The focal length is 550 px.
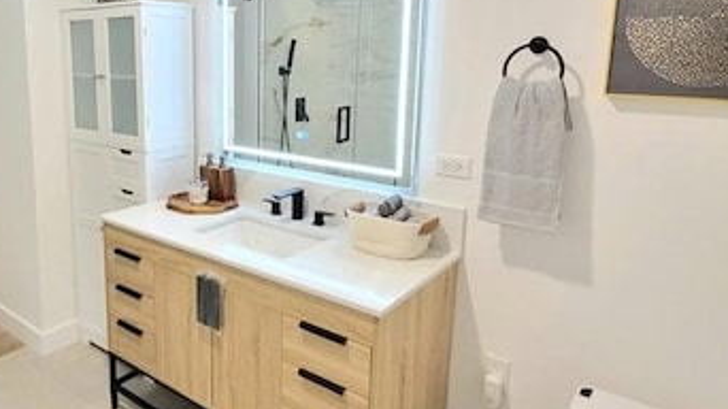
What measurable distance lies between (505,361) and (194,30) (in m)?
1.82

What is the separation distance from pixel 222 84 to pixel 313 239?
33.3 inches

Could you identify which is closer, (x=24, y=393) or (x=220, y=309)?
(x=220, y=309)

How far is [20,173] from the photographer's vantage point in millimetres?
2495

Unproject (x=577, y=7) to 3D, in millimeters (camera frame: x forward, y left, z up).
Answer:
(1689, -583, 567)

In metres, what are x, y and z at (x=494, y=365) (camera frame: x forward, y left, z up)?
(2.04, -0.40, -0.52)

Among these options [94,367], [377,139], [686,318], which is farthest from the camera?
[94,367]

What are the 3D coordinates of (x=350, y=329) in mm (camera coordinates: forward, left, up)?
(1620, 55, -342)

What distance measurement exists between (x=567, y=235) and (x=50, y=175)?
224 cm

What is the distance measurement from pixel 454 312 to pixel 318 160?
2.45ft

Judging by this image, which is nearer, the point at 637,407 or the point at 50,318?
the point at 637,407

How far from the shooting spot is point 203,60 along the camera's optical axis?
7.94 ft

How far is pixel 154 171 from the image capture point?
2.37 meters

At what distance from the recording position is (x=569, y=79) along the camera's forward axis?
175cm

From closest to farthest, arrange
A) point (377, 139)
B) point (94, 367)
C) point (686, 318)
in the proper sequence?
point (686, 318), point (377, 139), point (94, 367)

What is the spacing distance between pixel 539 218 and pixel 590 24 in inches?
22.2

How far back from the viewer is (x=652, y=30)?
1.61 meters

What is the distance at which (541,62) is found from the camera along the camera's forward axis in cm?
177

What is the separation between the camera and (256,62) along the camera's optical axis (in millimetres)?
2310

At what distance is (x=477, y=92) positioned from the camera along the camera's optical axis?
6.17ft

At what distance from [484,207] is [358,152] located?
533 mm

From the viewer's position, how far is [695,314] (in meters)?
1.76

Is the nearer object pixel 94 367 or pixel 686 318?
pixel 686 318
